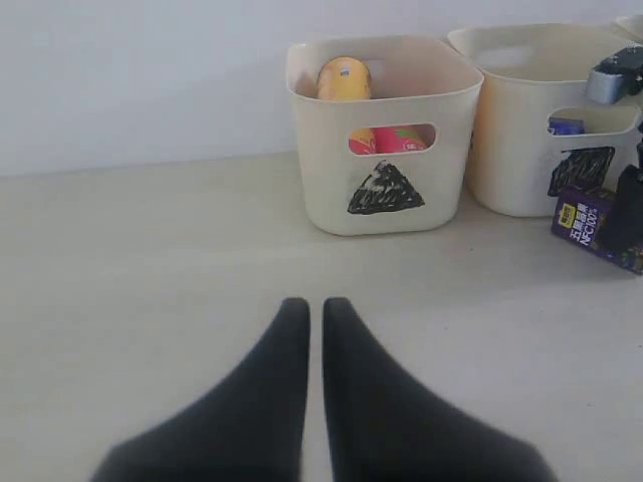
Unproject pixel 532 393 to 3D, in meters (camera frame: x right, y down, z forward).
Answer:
(0.143, 0.117, 0.334)

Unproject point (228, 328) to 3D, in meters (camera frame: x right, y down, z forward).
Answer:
(-0.074, 0.090, 0.406)

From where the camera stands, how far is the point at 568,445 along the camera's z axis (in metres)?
0.302

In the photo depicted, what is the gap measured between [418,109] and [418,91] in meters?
0.229

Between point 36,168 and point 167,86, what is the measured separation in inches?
8.76

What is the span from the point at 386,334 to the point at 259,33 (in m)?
0.419

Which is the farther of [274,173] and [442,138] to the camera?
[274,173]

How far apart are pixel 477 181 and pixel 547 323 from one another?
0.608 feet

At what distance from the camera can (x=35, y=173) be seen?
0.695 m

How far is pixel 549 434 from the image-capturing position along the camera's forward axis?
0.308 metres

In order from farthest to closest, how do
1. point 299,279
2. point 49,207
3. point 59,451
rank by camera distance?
point 49,207
point 299,279
point 59,451

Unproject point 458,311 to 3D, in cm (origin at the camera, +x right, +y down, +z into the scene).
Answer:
(11.3, 7.6, 40.3)

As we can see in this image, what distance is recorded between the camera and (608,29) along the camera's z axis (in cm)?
60.6

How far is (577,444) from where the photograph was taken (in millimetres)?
301

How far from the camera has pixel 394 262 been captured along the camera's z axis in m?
0.465

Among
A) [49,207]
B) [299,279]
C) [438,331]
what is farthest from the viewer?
[49,207]

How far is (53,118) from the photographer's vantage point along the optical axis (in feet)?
2.153

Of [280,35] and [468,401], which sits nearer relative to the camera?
[468,401]

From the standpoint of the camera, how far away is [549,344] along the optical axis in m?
0.368

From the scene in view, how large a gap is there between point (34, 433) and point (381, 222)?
0.330 meters

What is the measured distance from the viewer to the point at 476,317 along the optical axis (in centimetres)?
39.6

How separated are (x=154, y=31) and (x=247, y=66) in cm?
11.8

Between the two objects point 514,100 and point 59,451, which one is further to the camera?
point 514,100
